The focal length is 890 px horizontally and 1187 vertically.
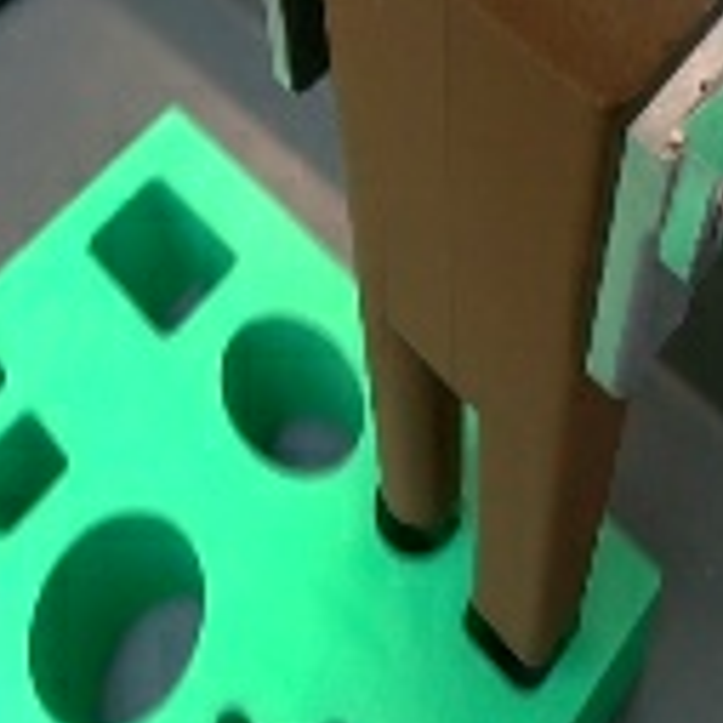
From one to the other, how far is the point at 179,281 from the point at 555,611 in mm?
225

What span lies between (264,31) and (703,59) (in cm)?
36.1

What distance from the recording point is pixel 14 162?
432mm

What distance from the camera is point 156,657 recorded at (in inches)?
12.13

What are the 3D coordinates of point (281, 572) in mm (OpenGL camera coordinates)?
(-23, -46, -263)

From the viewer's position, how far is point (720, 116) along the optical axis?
0.100 m

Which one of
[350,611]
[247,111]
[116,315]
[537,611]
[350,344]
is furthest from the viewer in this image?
[247,111]

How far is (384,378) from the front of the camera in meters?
0.200

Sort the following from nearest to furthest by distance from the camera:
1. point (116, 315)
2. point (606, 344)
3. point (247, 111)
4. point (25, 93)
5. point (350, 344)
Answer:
point (606, 344) → point (350, 344) → point (116, 315) → point (247, 111) → point (25, 93)

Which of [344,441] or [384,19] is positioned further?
[344,441]

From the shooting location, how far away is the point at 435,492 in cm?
22.7

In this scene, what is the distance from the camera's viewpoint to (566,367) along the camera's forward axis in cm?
14.0

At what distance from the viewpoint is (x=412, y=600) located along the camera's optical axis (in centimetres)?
25.3

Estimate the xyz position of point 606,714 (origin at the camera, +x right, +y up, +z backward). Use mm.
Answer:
(74, -80, -263)

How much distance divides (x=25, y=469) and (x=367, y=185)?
0.199 meters

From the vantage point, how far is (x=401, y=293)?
17.2 cm

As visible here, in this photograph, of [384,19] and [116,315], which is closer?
[384,19]

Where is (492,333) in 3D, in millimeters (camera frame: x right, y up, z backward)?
(23, 4, -151)

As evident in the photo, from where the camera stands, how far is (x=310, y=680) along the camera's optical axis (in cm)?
24.8

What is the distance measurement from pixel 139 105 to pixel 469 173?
0.333m

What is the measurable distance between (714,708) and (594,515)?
0.124m

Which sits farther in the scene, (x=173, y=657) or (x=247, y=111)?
(x=247, y=111)

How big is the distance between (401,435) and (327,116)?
226 mm
